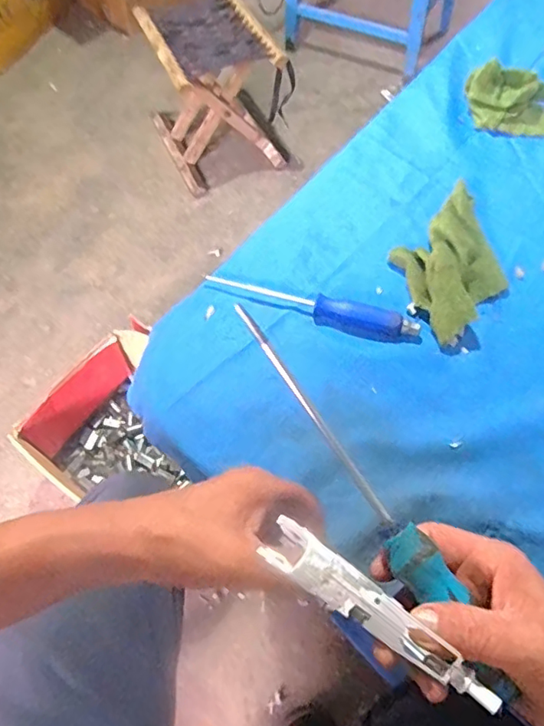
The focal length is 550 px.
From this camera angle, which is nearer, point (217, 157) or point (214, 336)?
point (214, 336)

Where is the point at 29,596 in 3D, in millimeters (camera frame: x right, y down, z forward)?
(-127, 123, 285)

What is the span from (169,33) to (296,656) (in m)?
1.383

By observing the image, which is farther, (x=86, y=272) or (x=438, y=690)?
(x=86, y=272)

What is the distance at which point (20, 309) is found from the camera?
4.335 feet

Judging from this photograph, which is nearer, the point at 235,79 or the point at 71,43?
the point at 235,79

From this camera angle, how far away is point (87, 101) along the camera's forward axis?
1.478 meters

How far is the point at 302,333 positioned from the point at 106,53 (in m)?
1.501

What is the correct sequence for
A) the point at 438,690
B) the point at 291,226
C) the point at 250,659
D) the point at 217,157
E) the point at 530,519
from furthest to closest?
the point at 217,157 → the point at 250,659 → the point at 291,226 → the point at 530,519 → the point at 438,690

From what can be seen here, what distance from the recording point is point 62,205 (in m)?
1.497

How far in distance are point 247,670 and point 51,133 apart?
4.396 feet

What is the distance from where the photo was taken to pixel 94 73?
1563 millimetres

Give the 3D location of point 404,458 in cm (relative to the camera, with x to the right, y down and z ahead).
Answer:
(9.9, 7.1, 40.8)

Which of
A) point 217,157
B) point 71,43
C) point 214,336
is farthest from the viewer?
point 71,43

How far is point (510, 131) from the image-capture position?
1.960ft

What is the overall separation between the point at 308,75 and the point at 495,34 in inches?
40.72

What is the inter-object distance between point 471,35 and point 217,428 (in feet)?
1.964

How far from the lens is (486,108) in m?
0.599

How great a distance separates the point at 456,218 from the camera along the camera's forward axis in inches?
20.23

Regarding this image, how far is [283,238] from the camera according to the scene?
20.39 inches

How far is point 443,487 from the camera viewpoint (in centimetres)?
39.5

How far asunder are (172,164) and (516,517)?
4.298 feet

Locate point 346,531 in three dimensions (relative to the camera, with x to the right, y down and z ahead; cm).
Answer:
(5.3, 12.0, 38.7)
